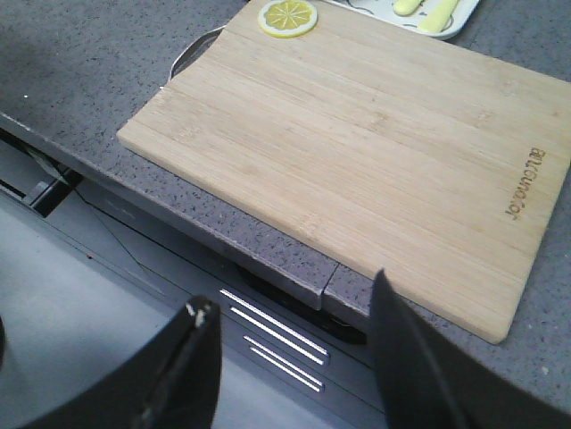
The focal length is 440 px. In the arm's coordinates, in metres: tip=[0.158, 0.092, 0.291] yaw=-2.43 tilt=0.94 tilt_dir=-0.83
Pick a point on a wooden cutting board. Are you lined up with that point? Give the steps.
Wooden cutting board: pixel (409, 154)
Going straight down, the gripper lands at: (306, 417)
Error right in the picture: about 0.088 m
Error up in the picture: about 0.184 m
Picture right, in the arm's axes = (cos(yaw), sin(yaw)) = (cos(-2.43), sin(-2.43)) = (-0.757, -0.653)
Picture up, in the arm's axes = (-sin(yaw), cos(yaw)) = (0.653, -0.757)
Move = error right * picture right + error up * picture up = 0.088 * (-0.757, -0.653) + 0.184 * (0.653, -0.757) = (0.054, -0.197) m
New position = tip + move = (0.158, 0.092) + (0.054, -0.197) = (0.212, -0.105) m
Length of the move = sqrt(0.054^2 + (-0.197)^2) = 0.204 m
Lined up (within 0.02 m)? 0.204 >= 0.02, so no
